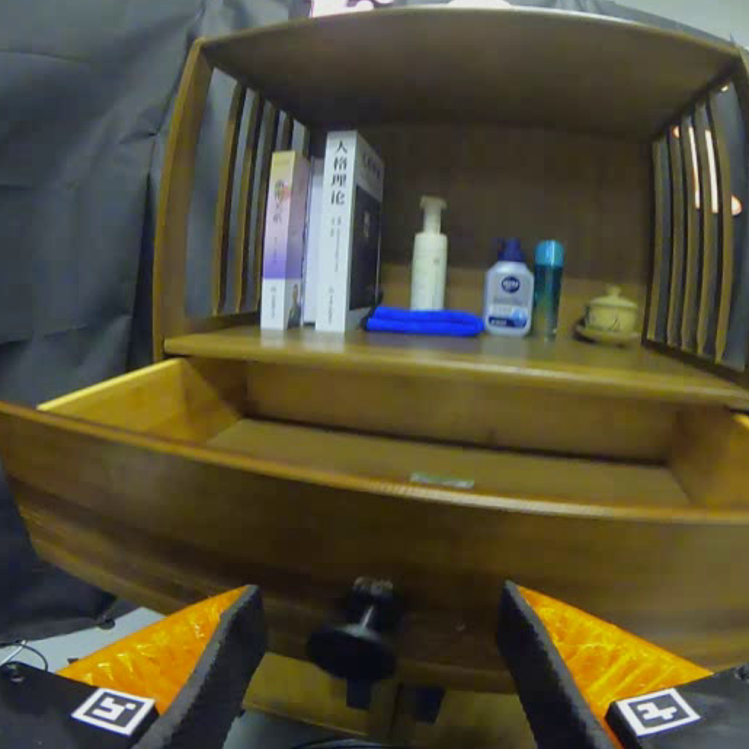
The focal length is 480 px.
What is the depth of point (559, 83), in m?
0.411
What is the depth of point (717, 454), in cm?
32.3
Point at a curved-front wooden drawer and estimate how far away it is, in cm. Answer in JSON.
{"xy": [439, 541], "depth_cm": 17.3}
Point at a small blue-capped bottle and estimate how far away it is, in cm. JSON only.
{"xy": [509, 290], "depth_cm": 55.4}
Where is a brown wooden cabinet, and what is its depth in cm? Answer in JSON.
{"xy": [469, 156], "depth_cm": 61.4}
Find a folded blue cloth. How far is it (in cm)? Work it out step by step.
Location: (423, 322)
Edge pixels: (364, 319), (483, 325)
Size in the image = sqrt((483 - 364)**2 + (325 - 319)**2) = 119 px
Real size ~ 13.7 cm
Depth = focal length * real size / size in the image = 480 * 13.7 / 119 = 55.3 cm
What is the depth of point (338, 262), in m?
0.494
